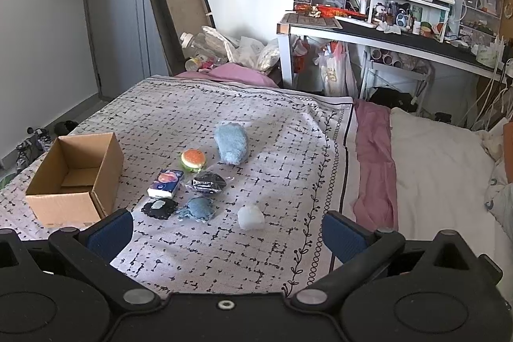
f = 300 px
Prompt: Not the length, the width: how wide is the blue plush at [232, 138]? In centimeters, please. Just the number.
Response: 6.5

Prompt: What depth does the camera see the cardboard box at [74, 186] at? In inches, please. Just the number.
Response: 23.8

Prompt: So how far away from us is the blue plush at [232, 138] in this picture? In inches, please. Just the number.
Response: 24.5

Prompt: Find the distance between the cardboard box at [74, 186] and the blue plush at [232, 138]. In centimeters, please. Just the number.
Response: 37.6

